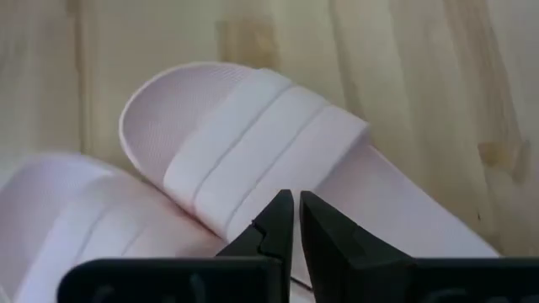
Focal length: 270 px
Lining up the fingers on the pink slide at (x=232, y=135) means moving them 0.030 metres left and 0.017 metres up.
Depth-wise, along the approach, the pink slide at (x=232, y=135) lies in front of the fingers by 0.037 metres.
